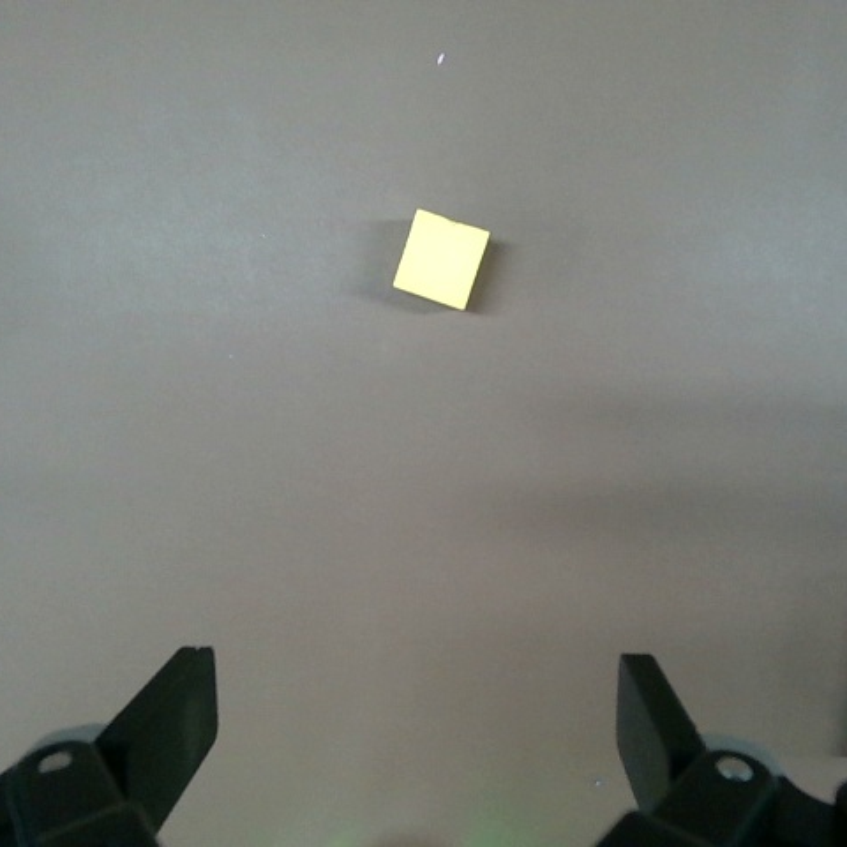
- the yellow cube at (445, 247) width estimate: 5.9 centimeters.
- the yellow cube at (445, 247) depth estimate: 52.9 centimeters.
